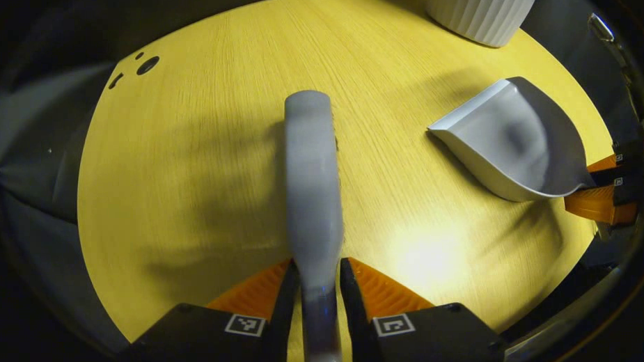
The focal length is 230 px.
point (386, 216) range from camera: 18.4 cm
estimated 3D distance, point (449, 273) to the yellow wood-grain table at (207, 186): 25.0 cm
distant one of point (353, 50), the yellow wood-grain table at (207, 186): point (353, 50)
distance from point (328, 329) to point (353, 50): 32.1 cm
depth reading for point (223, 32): 26.4 cm
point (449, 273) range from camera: 16.6 cm
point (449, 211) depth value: 18.2 cm
